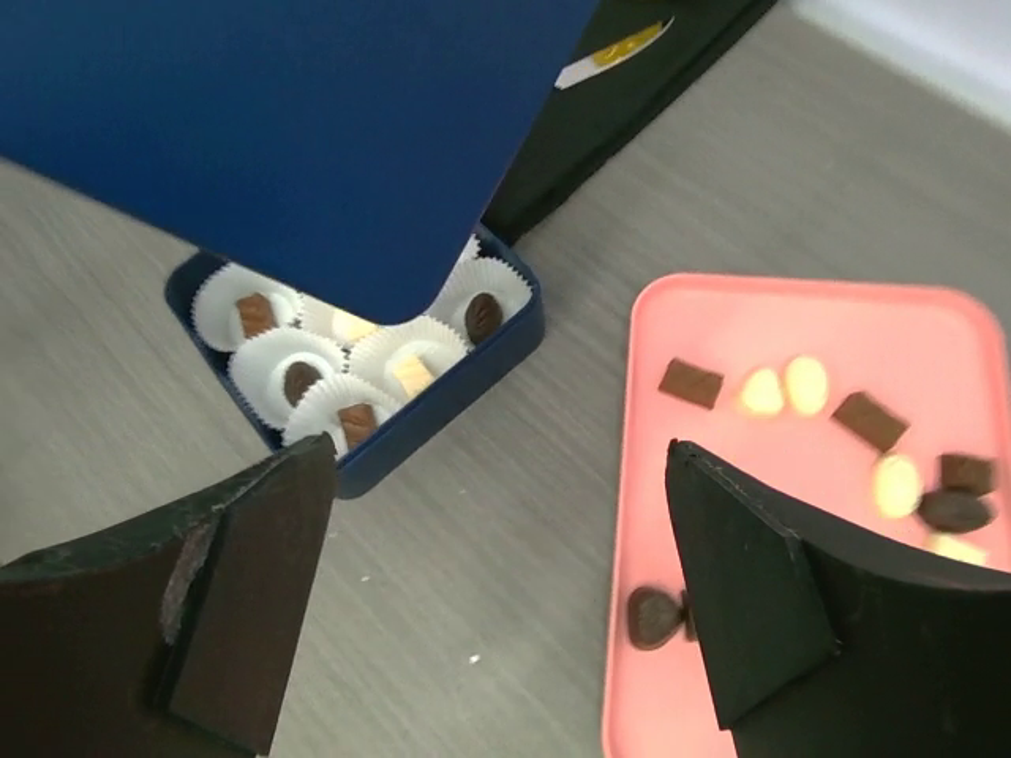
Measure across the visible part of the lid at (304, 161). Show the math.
Actual size ~ 15.0 cm
Opposite edges: (18, 161), (509, 161)
Size in pixels = 509 - 18 = 491 px
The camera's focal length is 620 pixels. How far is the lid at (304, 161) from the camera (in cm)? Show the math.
Distance = focal length * actual size / size in pixels = 620 * 15.0 / 491 = 18.9 cm
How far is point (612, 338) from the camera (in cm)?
40.7
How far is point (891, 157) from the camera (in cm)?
43.3
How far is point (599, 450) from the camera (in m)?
0.382
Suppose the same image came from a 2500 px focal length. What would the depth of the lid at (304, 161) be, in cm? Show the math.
Distance = focal length * actual size / size in pixels = 2500 * 15.0 / 491 = 76.4 cm
